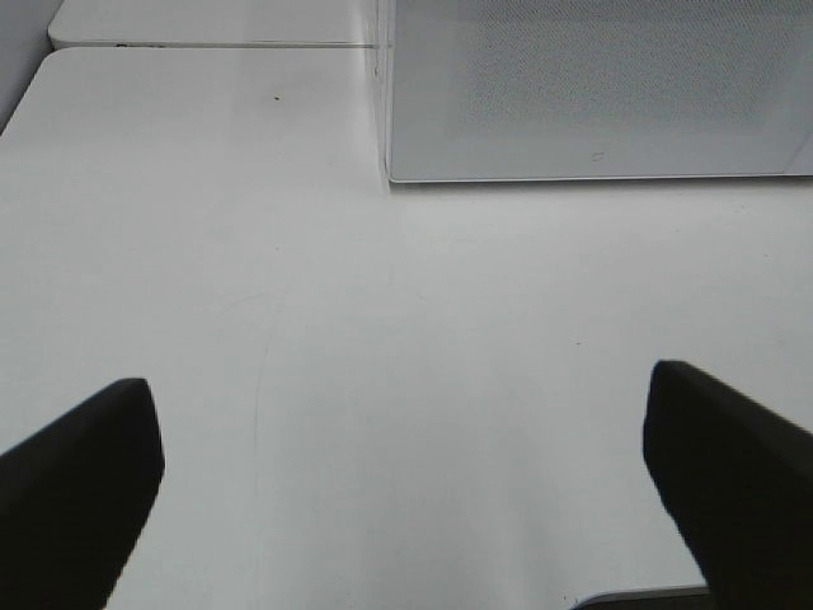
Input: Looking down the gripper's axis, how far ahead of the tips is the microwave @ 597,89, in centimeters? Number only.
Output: 40.5
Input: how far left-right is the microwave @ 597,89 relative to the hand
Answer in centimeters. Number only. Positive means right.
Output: 15.6
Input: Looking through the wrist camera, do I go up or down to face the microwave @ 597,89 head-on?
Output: up
